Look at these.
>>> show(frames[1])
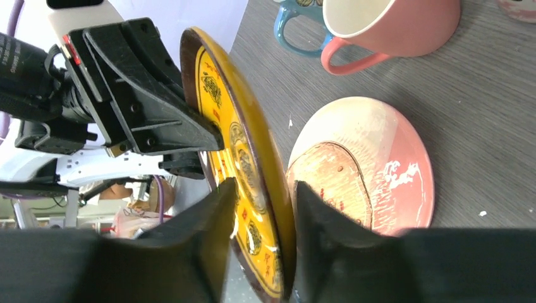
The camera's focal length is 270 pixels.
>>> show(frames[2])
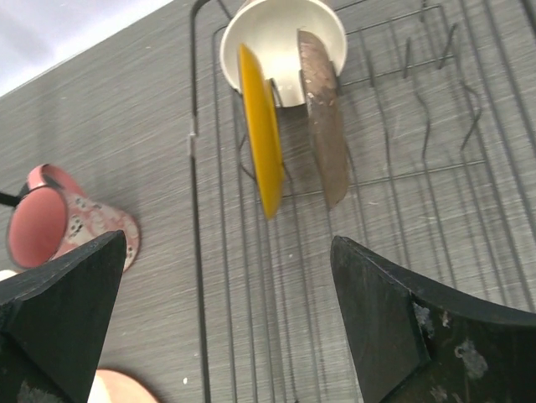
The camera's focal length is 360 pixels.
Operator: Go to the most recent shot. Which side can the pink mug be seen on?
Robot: left
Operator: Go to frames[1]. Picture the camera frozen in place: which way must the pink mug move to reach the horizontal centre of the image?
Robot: left
